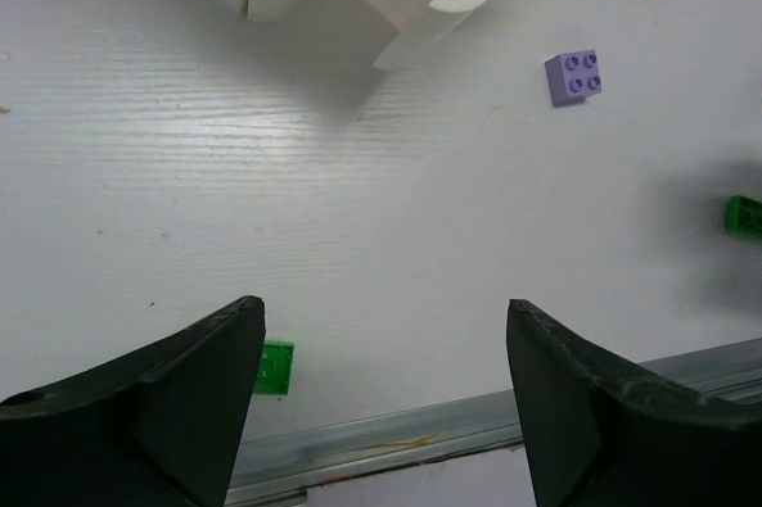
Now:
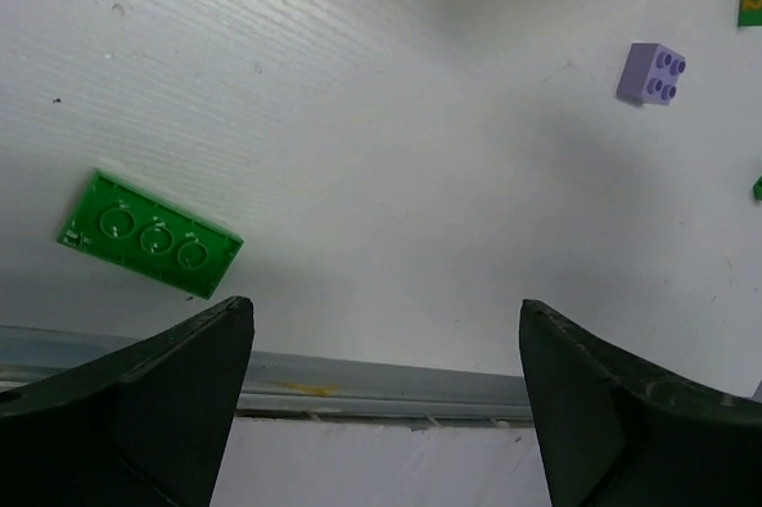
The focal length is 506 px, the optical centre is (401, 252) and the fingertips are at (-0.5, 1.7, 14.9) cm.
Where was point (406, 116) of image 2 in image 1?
[379, 208]
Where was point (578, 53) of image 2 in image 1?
[498, 95]
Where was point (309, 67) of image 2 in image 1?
[292, 211]
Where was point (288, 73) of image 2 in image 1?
[280, 222]
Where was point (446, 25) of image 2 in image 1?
[377, 134]
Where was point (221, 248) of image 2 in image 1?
[282, 355]
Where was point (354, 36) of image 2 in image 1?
[313, 177]
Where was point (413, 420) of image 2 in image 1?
[517, 442]
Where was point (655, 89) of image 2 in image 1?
[578, 86]
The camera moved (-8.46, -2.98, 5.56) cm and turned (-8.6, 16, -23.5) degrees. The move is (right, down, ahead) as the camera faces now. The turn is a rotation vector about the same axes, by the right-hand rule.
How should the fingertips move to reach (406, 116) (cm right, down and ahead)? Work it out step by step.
In image 1: (379, 208)
Lens distortion: small
Corrected for the turn = (379, 208) rotated by (8.6, -16, 23.5) degrees = (271, 92)
Parallax in x = 271 − 406 = -135 px
Pixels from centre = 271 − 401 = -130 px
Depth = (focal length × move right − pixels from centre × move ahead) ÷ parallax = (506 × (-8.46) − (-130) × 5.56) ÷ (-135) = (-4280.76 − (-722.8)) ÷ (-135) = -3557.96 ÷ (-135) = 26.4 cm
Right of the camera = (x − centre x) × depth ÷ focal length = (406 − 401) × 26.4 ÷ 506 = 0.3 cm
Down from the camera = (y − centre y) × depth ÷ focal length = (116 − 252) × 26.4 ÷ 506 = -7.1 cm
From the fingertips = (right, down, depth) − fingertips = (0.3, -7.1, 26.4) − (-0.5, 1.7, 14.9) = (0.8, -8.8, 11.5) cm
Would closing now pinch that exact spot? no
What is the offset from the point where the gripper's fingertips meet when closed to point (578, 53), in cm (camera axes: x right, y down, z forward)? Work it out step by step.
In image 1: (498, 95)
Lens distortion: small
Corrected for the turn = (498, 95) rotated by (8.6, -16, 23.5) degrees = (432, 41)
Parallax in x = 432 − 578 = -146 px
Pixels from centre = 432 − 401 = 31 px
Depth = (focal length × move right − pixels from centre × move ahead) ÷ parallax = (506 × (-8.46) − 31 × 5.56) ÷ (-146) = (-4280.76 − 172.36) ÷ (-146) = -4453.12 ÷ (-146) = 30.5 cm
Right of the camera ≈ 10.8 cm
Down from the camera ≈ -12.1 cm
From the fingertips = (right, down, depth) − fingertips = (10.8, -12.1, 30.5) − (-0.5, 1.7, 14.9) = (11.3, -13.8, 15.6) cm
Would closing now pinch that exact spot? no
